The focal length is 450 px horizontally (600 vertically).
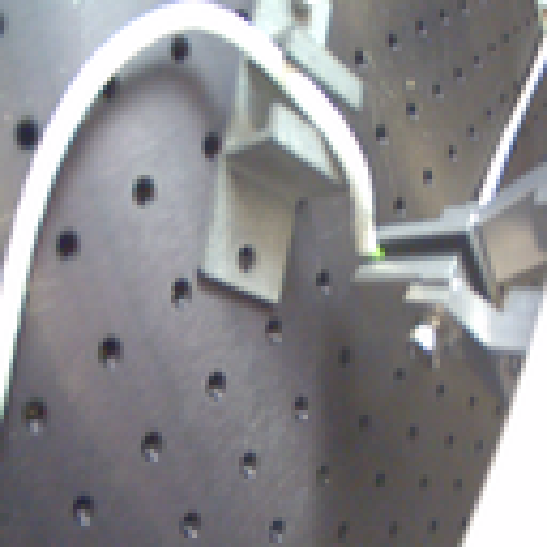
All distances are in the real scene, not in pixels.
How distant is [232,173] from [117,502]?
0.080 m

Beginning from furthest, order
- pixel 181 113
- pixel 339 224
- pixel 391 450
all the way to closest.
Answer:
pixel 391 450 → pixel 339 224 → pixel 181 113

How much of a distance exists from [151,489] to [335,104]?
101 mm

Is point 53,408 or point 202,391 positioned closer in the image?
point 53,408

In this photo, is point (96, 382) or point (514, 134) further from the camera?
point (514, 134)

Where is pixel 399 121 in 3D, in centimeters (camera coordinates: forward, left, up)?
(18.3, -5.2, 5.0)

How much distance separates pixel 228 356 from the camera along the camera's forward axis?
137 millimetres

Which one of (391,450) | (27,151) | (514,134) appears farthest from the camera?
(514,134)

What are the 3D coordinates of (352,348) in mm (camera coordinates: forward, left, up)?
(169, -28, -20)

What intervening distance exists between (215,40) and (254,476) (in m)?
0.106

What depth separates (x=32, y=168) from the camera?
0.334 feet

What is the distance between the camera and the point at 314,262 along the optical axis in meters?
0.157

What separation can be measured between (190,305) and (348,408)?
0.073 meters

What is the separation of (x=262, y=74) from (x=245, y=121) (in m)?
0.012

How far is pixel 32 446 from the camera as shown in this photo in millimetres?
102

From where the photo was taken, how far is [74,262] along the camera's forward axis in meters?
0.109

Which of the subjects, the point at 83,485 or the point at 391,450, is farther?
the point at 391,450

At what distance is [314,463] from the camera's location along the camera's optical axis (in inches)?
6.25

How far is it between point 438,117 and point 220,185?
0.402ft

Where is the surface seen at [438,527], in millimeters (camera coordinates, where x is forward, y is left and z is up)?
(211, -84, -98)

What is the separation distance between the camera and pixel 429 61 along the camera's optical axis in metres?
0.197

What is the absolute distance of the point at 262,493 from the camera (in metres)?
0.146

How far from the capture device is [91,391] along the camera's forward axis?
0.112 m
